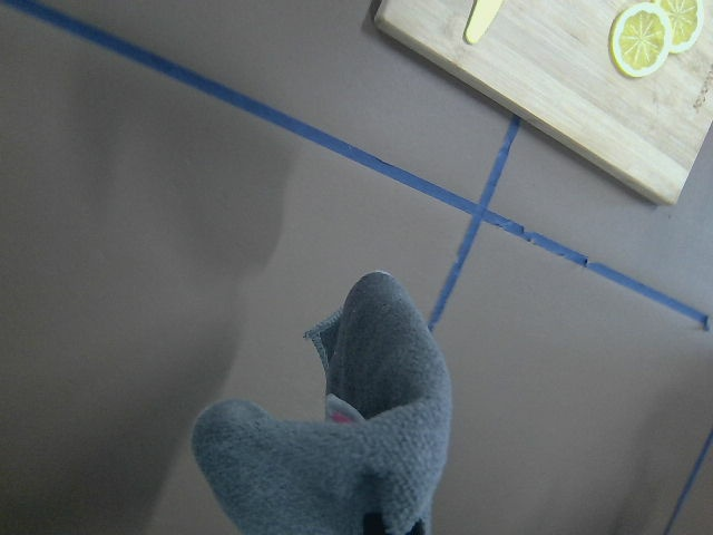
<question>What's the depth of the spot at 344,190 in this frame? No need to be exact.</question>
<answer>approx. 397 millimetres</answer>
<question>Which of the spot at 257,202 and the spot at 468,386 is the camera farther from?</question>
<answer>the spot at 468,386</answer>
<question>Is the spot at 440,117 less than 600 millimetres out from the lens? True or false?</question>
<answer>true</answer>
